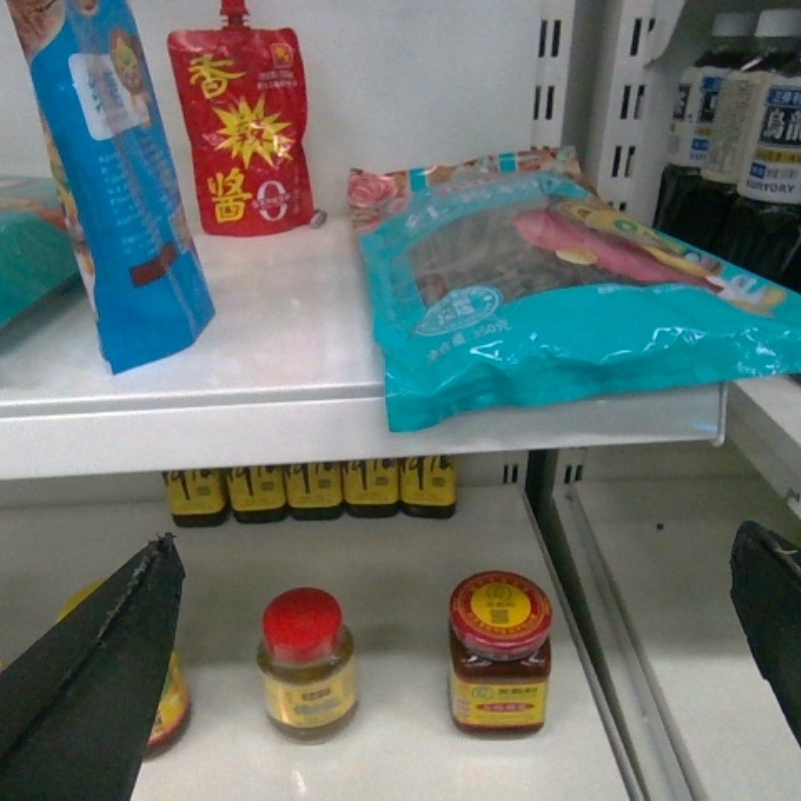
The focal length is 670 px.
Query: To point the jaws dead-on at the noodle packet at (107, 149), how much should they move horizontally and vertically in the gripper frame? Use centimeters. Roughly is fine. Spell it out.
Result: thirteen centimetres to the left; two centimetres up
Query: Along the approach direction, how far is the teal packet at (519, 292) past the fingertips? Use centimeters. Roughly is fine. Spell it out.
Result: twenty-two centimetres
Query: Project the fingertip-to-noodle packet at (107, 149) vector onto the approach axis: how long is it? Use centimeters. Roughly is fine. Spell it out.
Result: twenty-three centimetres
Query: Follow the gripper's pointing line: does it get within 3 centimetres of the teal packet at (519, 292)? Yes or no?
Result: no
